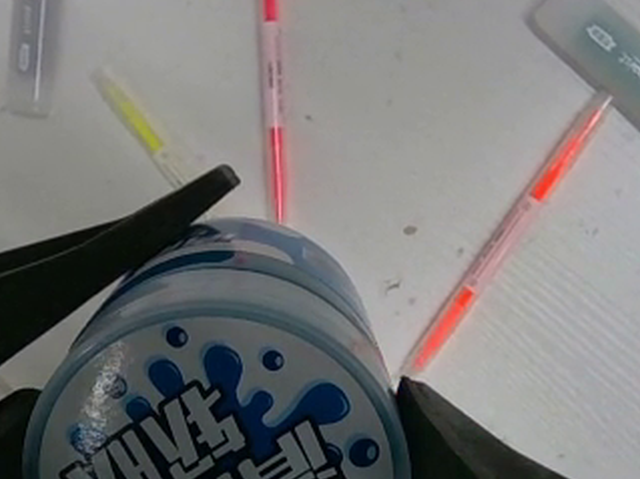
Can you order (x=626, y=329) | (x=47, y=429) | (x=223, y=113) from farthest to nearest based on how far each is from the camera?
(x=223, y=113), (x=626, y=329), (x=47, y=429)

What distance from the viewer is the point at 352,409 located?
0.410ft

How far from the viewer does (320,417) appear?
12.5cm

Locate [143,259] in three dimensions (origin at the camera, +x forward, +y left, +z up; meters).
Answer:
(0.164, 0.037, -0.004)

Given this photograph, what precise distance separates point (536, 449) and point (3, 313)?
0.284m

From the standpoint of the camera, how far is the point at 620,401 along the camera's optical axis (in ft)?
1.176

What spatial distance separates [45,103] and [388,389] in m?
0.327

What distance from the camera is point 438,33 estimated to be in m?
0.365

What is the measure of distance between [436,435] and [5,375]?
361 millimetres

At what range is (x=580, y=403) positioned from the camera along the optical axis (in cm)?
36.2

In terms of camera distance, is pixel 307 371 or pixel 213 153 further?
pixel 213 153

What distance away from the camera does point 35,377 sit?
16.36 inches

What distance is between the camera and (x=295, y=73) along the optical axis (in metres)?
0.378

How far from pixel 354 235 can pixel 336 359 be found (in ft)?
0.838

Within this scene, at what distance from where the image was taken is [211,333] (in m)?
0.120

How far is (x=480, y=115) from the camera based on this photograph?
363mm

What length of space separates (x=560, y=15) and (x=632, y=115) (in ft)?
0.170

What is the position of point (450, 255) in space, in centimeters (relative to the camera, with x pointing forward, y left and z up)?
(36.9, -5.9, -0.8)

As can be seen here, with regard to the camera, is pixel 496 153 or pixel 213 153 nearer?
pixel 496 153

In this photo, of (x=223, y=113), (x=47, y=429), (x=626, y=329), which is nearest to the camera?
(x=47, y=429)

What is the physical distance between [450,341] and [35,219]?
0.726ft

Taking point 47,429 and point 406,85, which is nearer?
point 47,429

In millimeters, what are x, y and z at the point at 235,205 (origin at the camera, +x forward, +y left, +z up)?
(388, 42, 16)
